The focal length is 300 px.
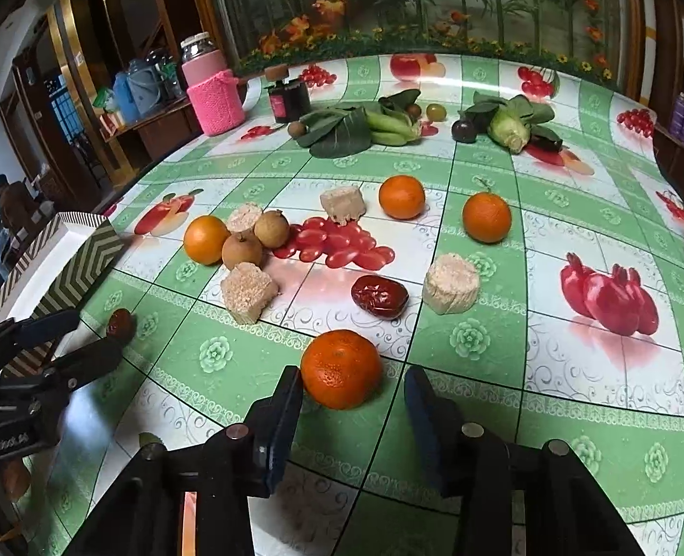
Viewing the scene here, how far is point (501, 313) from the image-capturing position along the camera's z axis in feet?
0.450

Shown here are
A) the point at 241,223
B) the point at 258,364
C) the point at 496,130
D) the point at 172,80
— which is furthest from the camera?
the point at 172,80

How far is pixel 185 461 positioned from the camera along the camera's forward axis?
0.063 m

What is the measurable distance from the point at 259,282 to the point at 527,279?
152 millimetres

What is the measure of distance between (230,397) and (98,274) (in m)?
0.206

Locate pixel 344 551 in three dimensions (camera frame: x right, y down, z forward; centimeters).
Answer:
(0.0, 10.2, 7.6)

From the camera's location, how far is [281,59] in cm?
102.0

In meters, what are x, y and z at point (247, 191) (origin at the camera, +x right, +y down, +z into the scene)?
(-0.087, -0.081, 0.258)

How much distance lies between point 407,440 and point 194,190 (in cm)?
31.0

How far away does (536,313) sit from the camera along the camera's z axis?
0.438 feet

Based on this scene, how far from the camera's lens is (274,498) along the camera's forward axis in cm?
9.4

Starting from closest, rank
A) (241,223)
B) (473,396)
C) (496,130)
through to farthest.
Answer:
(473,396) → (241,223) → (496,130)

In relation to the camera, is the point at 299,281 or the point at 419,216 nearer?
the point at 299,281

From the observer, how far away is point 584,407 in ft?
0.310

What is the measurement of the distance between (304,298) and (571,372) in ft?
0.487

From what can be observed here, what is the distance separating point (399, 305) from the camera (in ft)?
0.446

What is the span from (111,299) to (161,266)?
0.059 m

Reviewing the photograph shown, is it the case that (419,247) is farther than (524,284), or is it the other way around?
(419,247)

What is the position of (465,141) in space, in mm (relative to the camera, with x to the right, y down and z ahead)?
(128, -146, 269)

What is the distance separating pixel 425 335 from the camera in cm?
13.7

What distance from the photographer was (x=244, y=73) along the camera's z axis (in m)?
1.110

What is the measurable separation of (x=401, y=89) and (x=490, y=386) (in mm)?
455
